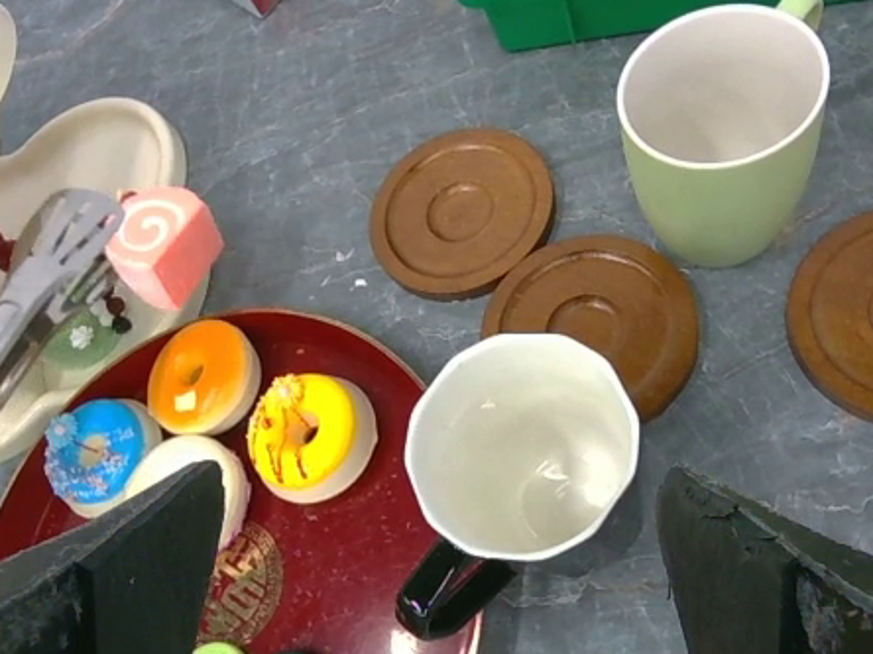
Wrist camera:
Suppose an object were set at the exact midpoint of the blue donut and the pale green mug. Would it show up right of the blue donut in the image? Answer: yes
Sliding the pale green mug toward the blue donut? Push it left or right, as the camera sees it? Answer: left
